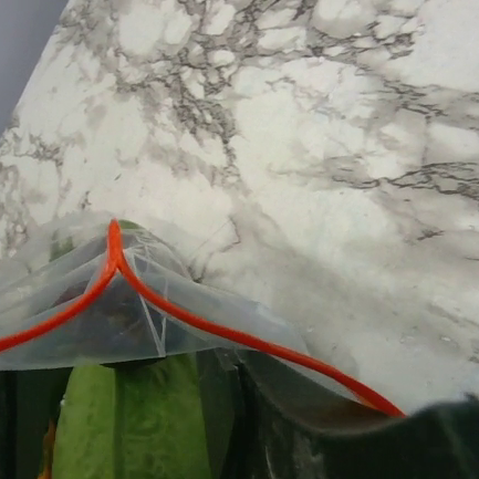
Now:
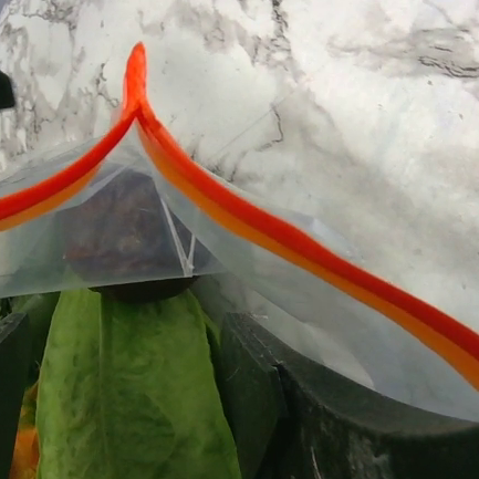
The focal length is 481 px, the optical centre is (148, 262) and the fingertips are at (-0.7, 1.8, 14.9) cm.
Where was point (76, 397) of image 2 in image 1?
[90, 454]
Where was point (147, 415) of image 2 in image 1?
[150, 474]
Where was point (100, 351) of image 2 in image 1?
[112, 414]
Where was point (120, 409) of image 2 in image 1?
[127, 468]
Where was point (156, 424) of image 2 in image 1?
out of view
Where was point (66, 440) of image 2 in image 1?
out of view
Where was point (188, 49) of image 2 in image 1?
[159, 177]
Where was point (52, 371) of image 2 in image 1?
[68, 427]
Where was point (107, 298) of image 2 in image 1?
[118, 368]
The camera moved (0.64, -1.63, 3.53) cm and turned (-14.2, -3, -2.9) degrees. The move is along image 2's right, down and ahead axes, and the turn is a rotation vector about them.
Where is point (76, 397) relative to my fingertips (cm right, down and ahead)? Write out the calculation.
Same point in image 1: (90, 454)
Lens distortion: small
Without the rotation = (90, 454) rotated by (14.2, 3, 2.9) degrees = (112, 323)
Parallax in y = 323 − 397 = -74 px
Pixels from centre = 323 − 262 = 61 px
Depth = (focal length × move down − pixels from centre × move ahead) / parallax = (481 × (-1.63) − 61 × 3.53) / (-74) = (-784.03 − 215.33) / (-74) = -999.36 / (-74) = 13.5 cm
Right of the camera = (x − centre x) × depth / focal length = (76 − 148) × 13.5 / 481 = -2.0 cm
Down from the camera = (y − centre y) × depth / focal length = (397 − 262) × 13.5 / 481 = 3.8 cm
From the fingertips = (right, down, depth) − fingertips = (-2.0, 3.8, 13.5) − (-0.7, 1.8, 14.9) = (-1.3, 2.0, -1.4) cm
Is that point where the fingertips would close? yes
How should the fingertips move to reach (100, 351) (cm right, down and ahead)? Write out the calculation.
Same point in image 1: (112, 414)
Lens distortion: small
Without the rotation = (112, 414) rotated by (14.2, 3, 2.9) degrees = (134, 289)
Parallax in y = 289 − 351 = -62 px
Pixels from centre = 289 − 262 = 27 px
Depth = (focal length × move down − pixels from centre × move ahead) / parallax = (481 × (-1.63) − 27 × 3.53) / (-62) = (-784.03 − 95.31) / (-62) = -879.34 / (-62) = 14.2 cm
Right of the camera = (x − centre x) × depth / focal length = (100 − 148) × 14.2 / 481 = -1.4 cm
Down from the camera = (y − centre y) × depth / focal length = (351 − 262) × 14.2 / 481 = 2.6 cm
From the fingertips = (right, down, depth) − fingertips = (-1.4, 2.6, 14.2) − (-0.7, 1.8, 14.9) = (-0.7, 0.8, -0.7) cm
Is that point where the fingertips would close? yes
